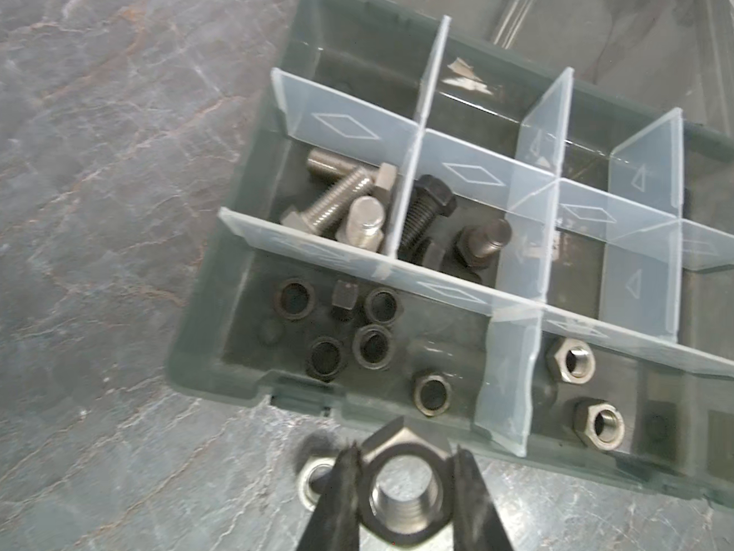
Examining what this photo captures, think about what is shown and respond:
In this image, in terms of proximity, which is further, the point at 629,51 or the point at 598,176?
the point at 629,51

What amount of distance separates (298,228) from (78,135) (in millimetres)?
132

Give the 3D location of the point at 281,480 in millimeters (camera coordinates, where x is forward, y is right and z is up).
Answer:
(197, -41, -95)

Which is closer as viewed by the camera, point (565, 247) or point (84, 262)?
point (84, 262)

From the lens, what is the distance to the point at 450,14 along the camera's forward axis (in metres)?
0.249

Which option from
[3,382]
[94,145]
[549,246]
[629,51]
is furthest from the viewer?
[629,51]

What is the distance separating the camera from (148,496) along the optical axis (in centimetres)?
19.2

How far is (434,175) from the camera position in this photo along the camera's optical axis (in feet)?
0.679

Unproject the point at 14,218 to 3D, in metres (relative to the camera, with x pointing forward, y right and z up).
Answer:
(0.204, -0.174, 0.027)

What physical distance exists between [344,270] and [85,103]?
16.6 centimetres

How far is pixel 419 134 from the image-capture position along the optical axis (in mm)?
169

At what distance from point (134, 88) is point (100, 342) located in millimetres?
131

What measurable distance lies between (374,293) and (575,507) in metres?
0.164

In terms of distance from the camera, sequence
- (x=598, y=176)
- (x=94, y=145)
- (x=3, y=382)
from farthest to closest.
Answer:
(x=598, y=176) > (x=94, y=145) > (x=3, y=382)

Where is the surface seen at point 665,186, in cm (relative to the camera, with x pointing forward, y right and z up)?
(18.8, 16.7, 4.7)

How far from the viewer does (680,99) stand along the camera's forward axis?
26.0 cm

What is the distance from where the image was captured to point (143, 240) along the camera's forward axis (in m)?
0.209

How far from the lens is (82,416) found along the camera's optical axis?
19.4cm

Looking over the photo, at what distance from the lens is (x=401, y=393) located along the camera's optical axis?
20.6 centimetres

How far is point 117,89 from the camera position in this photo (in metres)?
0.220

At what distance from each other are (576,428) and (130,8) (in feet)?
1.144

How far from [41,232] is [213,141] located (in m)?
0.092
